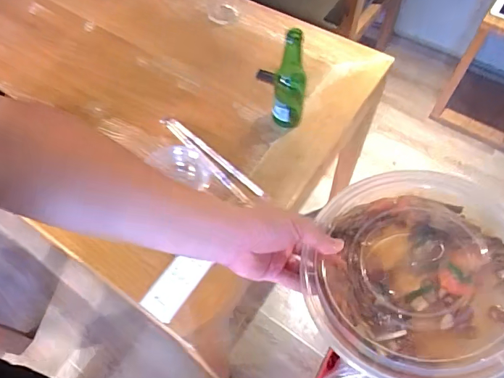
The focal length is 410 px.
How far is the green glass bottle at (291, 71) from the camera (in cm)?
67.6
